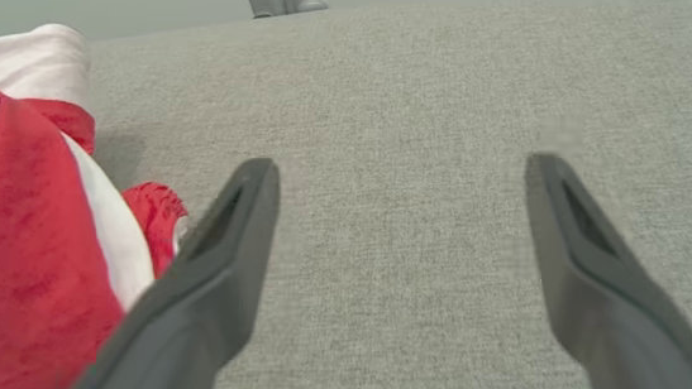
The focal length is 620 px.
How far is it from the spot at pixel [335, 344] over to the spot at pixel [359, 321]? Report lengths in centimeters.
1.1 cm.
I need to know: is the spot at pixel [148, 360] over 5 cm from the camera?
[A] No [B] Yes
B
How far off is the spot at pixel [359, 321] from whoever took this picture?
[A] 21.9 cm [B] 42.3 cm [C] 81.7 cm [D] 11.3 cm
A
